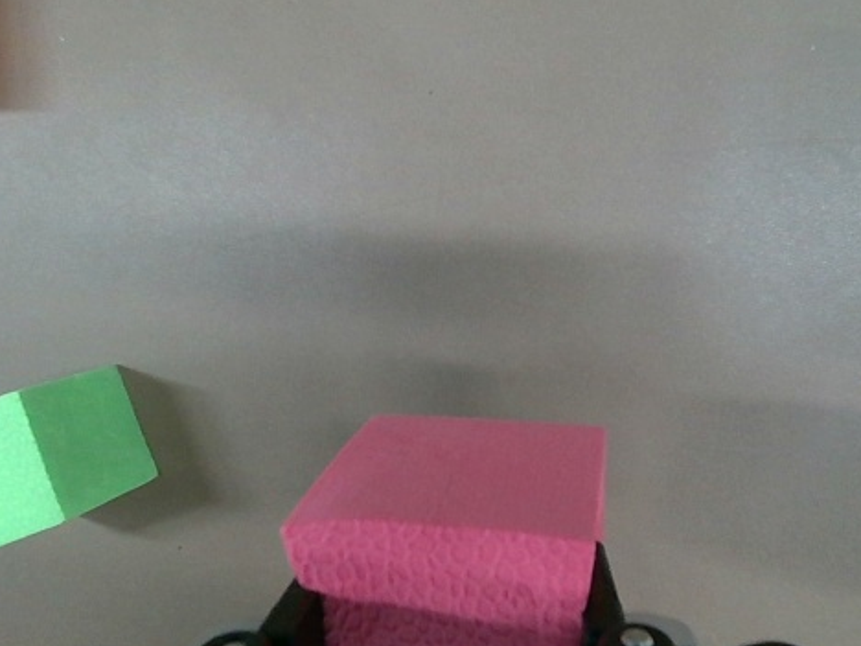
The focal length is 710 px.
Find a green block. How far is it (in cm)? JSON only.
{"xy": [56, 449], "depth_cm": 30.3}
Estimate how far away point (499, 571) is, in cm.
12.7
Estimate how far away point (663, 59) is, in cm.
28.4
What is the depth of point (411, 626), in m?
0.13
